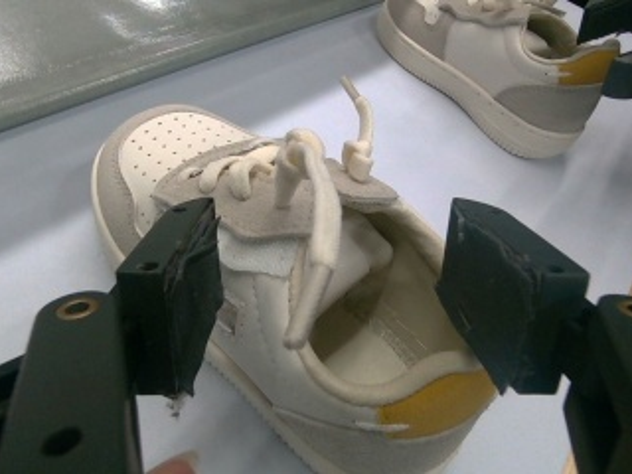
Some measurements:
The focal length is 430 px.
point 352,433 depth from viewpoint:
10.1 cm
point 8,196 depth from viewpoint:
16.6 cm
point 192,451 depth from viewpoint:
13.1 cm
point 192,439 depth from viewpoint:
13.3 cm
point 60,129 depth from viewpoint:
19.2 cm
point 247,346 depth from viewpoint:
10.3 cm
